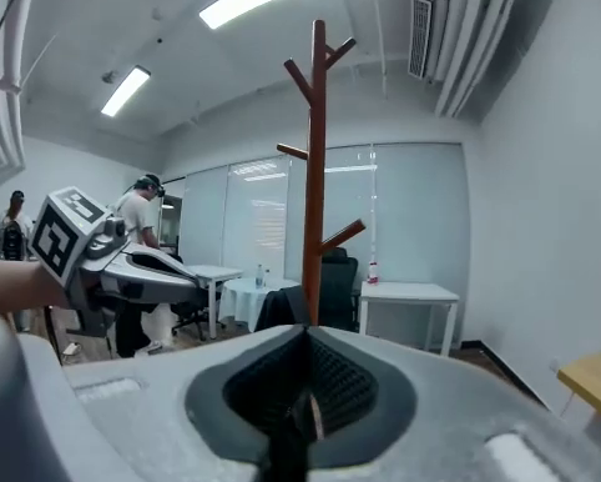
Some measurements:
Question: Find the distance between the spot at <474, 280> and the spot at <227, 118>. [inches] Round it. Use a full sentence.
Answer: The 3D distance between the spot at <474, 280> and the spot at <227, 118> comes to 171 in.

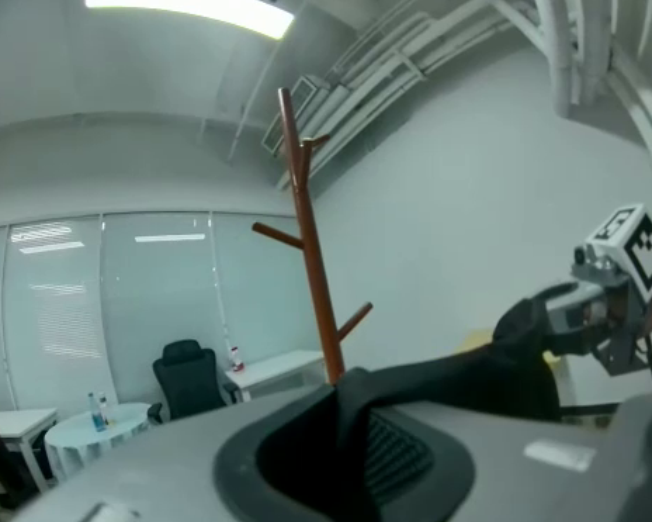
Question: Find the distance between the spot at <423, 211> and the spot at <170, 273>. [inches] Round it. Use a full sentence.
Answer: The 3D distance between the spot at <423, 211> and the spot at <170, 273> comes to 95 in.

